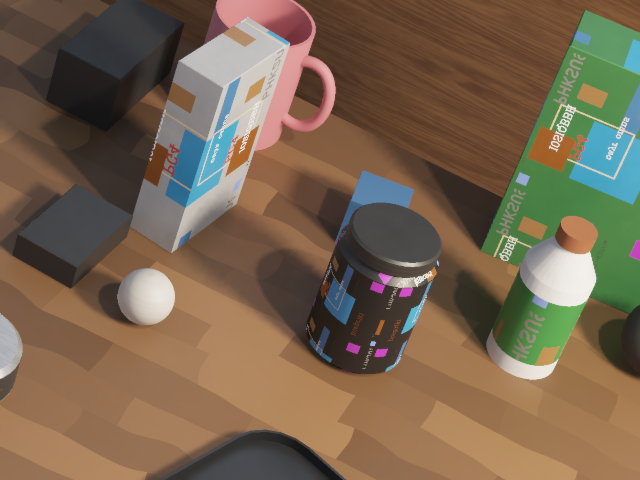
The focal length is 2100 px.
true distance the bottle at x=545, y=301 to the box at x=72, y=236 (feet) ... 1.2
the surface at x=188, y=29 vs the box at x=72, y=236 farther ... surface at x=188, y=29
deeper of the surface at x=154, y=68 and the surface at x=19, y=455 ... surface at x=154, y=68
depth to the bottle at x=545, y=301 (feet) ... 5.3
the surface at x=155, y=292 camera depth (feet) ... 5.1
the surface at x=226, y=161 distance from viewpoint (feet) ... 5.4
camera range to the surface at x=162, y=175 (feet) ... 5.3
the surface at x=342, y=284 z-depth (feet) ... 5.1
